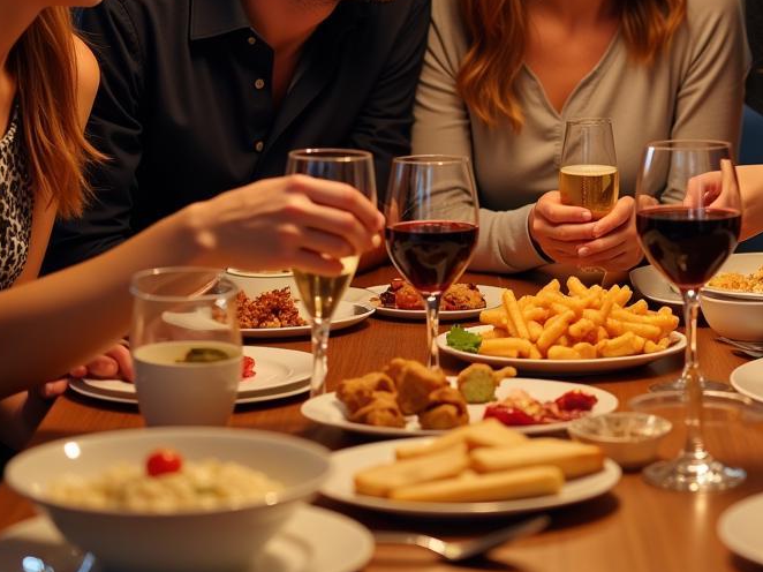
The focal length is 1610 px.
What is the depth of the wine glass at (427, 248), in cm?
148.8
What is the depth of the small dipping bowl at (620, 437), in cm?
136.0
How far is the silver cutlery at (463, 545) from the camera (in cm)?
114.3
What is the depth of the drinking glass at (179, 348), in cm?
136.6
